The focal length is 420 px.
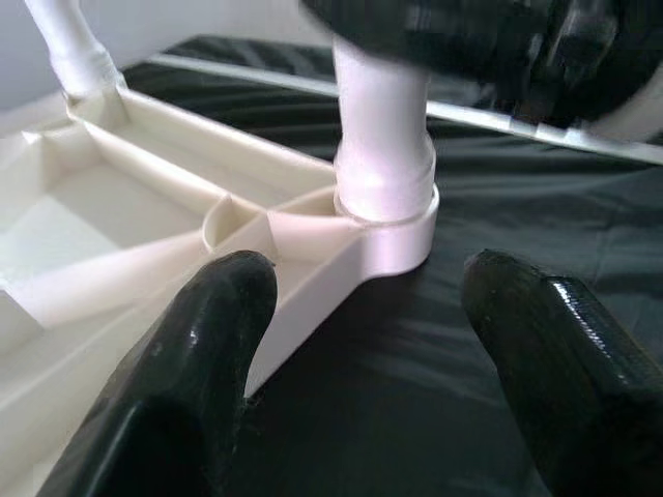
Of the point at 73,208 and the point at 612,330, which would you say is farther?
the point at 73,208

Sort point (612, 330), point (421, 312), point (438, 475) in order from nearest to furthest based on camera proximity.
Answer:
point (612, 330), point (438, 475), point (421, 312)

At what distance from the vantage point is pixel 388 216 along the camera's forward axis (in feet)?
0.651

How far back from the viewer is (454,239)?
0.255m

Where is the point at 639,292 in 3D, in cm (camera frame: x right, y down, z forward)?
(15.8, 2.4, 21.5)

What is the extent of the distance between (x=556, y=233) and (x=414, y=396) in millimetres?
140

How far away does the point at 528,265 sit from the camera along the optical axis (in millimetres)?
80

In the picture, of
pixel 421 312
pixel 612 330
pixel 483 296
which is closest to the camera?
pixel 612 330

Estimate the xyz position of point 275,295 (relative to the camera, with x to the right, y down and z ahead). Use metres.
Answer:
(-0.014, 0.012, 0.099)

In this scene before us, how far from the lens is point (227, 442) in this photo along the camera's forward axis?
0.220 feet

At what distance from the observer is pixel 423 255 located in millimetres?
232

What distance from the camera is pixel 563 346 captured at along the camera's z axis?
65mm

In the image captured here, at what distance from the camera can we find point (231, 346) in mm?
69

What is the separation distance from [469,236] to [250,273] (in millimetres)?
200

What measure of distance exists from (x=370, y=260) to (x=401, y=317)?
3.4 cm

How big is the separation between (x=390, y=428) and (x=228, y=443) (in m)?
0.127

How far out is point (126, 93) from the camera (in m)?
0.353

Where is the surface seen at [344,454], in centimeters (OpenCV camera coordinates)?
(0.4, 8.7, 17.3)

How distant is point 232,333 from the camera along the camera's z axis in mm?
70

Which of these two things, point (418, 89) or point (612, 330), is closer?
point (612, 330)

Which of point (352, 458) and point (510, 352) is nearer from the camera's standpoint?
point (510, 352)

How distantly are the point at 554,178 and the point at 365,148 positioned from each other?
0.579 ft

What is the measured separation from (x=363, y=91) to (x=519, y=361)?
4.79 inches
